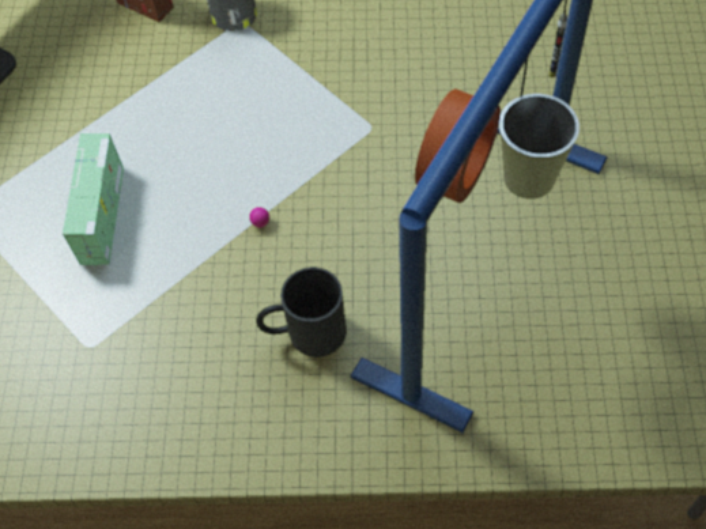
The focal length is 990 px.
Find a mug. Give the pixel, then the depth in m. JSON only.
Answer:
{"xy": [310, 302], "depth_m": 1.311}

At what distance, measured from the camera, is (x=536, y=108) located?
3.657 ft

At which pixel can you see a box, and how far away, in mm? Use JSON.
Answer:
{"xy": [93, 199], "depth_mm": 1331}

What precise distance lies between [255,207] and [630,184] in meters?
0.532

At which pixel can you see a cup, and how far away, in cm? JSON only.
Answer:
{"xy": [536, 135], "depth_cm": 114.8}

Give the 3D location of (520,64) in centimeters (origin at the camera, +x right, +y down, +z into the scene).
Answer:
(16.5, -19.7, 97.6)

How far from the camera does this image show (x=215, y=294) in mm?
1343

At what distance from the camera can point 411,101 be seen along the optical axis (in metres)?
1.495

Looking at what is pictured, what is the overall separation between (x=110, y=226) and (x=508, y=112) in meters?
0.591

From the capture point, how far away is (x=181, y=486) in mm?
1210

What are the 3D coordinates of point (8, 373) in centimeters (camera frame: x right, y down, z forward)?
(-44.3, 14.0, 129.8)

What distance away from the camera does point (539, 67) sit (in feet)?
4.981

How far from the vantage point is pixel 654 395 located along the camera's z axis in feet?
4.067

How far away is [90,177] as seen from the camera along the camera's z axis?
134.9cm

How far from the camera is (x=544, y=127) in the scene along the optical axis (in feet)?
3.720
